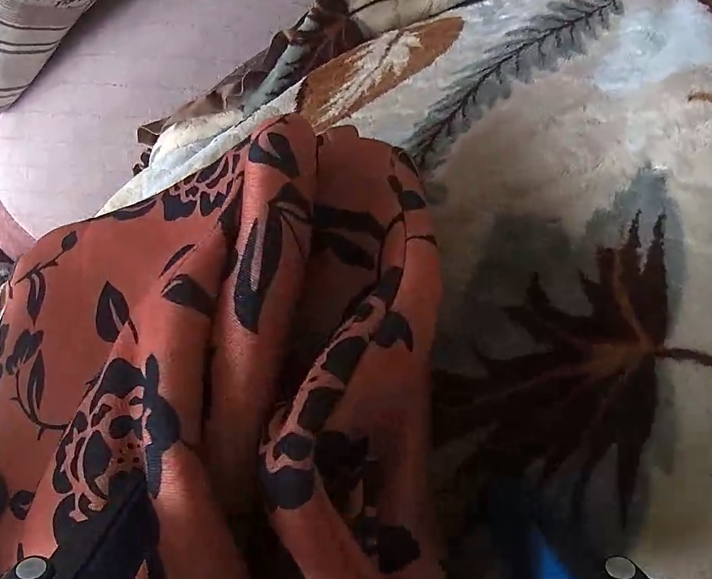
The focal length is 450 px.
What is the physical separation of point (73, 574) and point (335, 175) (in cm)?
12.4

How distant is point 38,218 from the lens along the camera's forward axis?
0.446m

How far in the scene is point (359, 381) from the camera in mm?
86

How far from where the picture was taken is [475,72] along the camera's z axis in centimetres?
23.4

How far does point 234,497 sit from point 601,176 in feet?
0.527

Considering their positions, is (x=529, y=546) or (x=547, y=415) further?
(x=547, y=415)

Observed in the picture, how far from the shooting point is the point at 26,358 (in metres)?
0.160

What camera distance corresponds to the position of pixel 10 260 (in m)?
0.495

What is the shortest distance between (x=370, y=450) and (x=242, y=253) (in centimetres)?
5.2

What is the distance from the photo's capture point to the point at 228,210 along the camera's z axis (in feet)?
0.380

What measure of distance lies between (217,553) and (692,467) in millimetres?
117

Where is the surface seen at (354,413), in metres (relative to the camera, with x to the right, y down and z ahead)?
(0.000, 0.024, 0.084)

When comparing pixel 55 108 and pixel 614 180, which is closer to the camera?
pixel 614 180

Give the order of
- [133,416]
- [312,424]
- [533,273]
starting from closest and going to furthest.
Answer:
1. [312,424]
2. [133,416]
3. [533,273]

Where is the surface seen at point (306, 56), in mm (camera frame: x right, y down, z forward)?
(-35, -187, 320)

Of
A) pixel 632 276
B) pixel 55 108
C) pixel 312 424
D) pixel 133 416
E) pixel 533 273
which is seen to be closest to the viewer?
pixel 312 424

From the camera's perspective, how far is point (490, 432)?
0.122 m

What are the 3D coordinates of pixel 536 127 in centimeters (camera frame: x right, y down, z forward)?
(8.1, -7.5, 18.1)

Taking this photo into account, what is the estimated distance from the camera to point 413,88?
256 millimetres

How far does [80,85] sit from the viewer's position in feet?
1.232

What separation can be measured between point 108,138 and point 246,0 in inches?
7.95

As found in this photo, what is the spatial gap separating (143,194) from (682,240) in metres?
0.393

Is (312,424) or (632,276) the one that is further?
(632,276)
